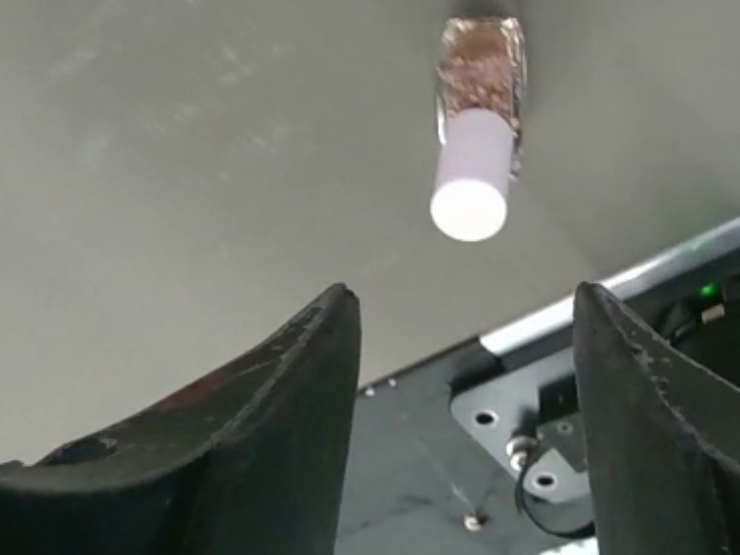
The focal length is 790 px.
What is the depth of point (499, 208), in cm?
15.9
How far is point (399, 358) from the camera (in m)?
0.28
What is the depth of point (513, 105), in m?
0.19
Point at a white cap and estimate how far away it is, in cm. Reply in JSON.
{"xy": [475, 163], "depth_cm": 16.3}
